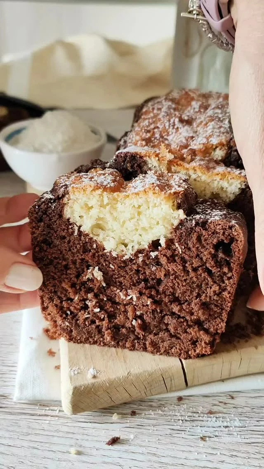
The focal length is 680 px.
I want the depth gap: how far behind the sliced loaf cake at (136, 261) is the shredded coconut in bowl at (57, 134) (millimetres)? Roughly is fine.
157
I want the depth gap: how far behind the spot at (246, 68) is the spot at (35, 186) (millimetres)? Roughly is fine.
211
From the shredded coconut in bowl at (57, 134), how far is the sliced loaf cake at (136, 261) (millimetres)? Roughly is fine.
191
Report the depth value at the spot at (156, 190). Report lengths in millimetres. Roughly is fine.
346
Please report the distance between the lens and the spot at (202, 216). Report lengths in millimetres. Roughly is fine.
351
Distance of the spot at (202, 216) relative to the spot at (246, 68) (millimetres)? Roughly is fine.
77
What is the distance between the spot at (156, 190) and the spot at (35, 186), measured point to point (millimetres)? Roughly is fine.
223
